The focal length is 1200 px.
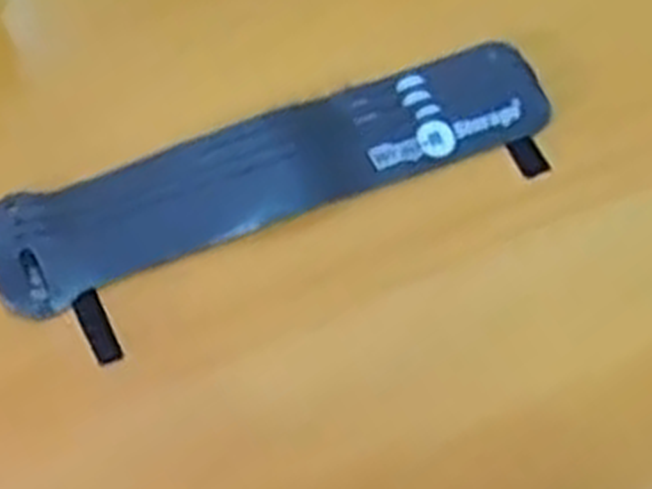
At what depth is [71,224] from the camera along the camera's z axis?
1.302 ft

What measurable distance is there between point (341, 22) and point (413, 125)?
319mm

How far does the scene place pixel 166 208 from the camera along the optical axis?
405 mm

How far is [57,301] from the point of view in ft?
1.271

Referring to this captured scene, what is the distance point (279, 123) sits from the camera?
41.1cm

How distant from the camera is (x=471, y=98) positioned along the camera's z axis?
430 mm

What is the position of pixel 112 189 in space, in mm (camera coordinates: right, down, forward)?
(-72, -19, 403)

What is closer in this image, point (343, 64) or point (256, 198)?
point (256, 198)

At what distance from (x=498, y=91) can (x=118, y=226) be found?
0.143 meters

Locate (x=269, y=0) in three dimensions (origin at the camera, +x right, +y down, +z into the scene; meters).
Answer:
(-0.035, -0.149, 0.739)

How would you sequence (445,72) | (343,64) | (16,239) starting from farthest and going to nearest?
(343,64) → (445,72) → (16,239)

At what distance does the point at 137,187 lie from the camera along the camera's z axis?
1.325 ft

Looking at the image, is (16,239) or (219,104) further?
(219,104)

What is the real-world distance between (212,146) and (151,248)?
0.040 metres

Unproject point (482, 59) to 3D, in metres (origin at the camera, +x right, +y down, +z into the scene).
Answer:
(0.056, -0.067, 0.441)

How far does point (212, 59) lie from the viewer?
75.9 cm

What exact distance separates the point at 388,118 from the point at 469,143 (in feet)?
0.098

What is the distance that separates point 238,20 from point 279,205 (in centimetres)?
36.1

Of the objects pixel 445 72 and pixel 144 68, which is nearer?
pixel 445 72

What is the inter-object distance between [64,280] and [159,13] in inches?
15.53

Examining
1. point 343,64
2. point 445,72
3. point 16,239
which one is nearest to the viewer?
point 16,239

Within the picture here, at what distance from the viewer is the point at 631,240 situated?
1.479 ft

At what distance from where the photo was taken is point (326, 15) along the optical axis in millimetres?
731
